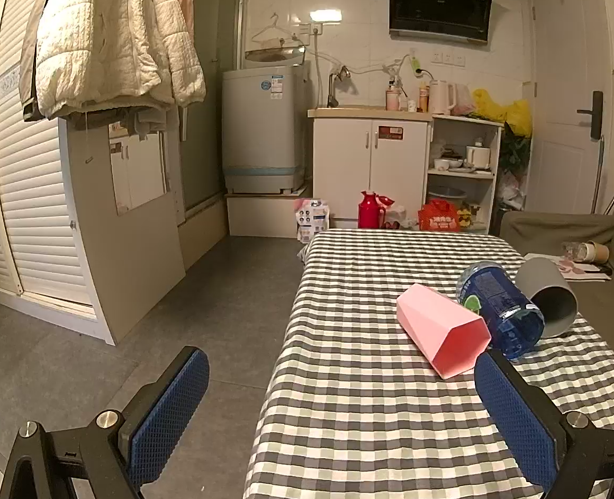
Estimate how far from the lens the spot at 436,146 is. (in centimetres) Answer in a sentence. The estimated depth of the spot at 436,146 from the camera is 196.2 cm.
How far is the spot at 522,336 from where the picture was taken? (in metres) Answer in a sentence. From the viewpoint of this photo, the spot at 522,336 is 0.261 m away.
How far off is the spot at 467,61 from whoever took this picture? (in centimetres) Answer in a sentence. The spot at 467,61 appears at a camera distance of 185.8 cm.
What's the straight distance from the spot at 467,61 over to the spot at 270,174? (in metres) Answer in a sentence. A straight line from the spot at 467,61 to the spot at 270,174 would be 1.625 m long.
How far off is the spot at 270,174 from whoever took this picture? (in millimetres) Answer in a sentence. From where the picture was taken, the spot at 270,174 is about 1937 mm away.
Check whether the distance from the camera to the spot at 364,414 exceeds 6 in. yep
